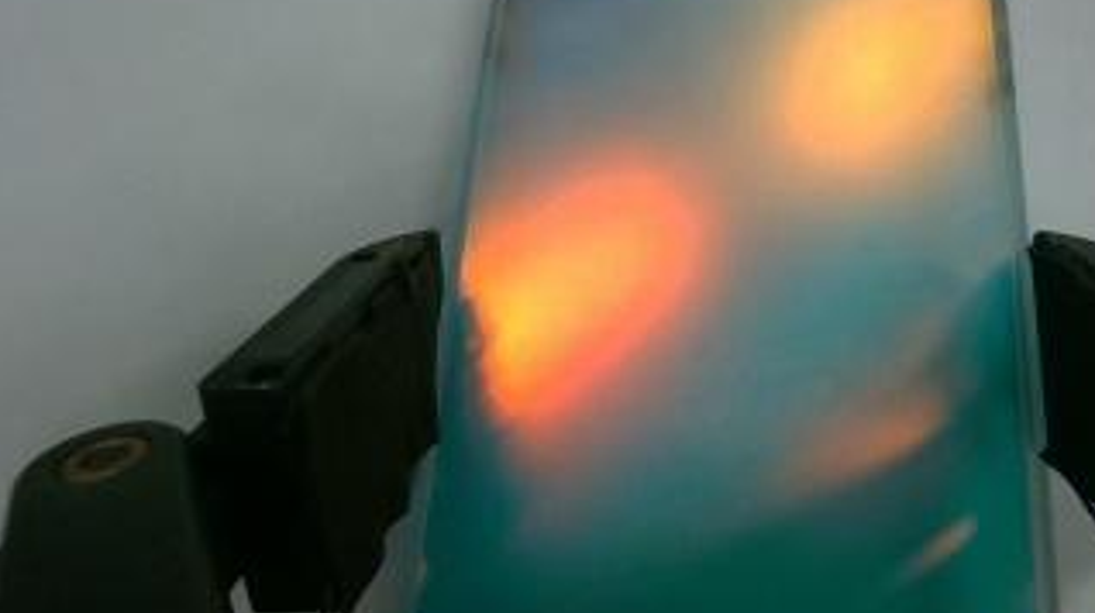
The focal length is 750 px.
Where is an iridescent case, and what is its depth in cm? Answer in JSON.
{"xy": [735, 476], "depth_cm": 8.2}
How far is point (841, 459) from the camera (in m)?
0.085
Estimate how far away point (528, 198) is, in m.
0.089
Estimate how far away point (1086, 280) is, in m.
0.076
